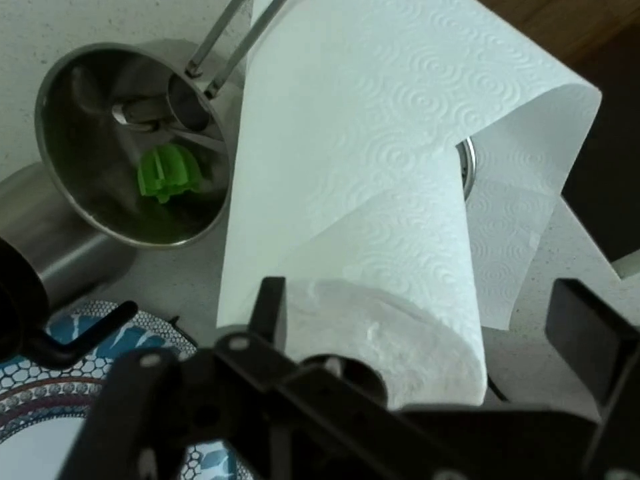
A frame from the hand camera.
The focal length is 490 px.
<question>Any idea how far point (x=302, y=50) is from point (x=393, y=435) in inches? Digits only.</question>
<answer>10.0</answer>
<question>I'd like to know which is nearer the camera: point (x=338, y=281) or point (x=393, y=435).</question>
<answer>point (x=393, y=435)</answer>
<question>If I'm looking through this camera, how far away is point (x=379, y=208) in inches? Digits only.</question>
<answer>8.3</answer>
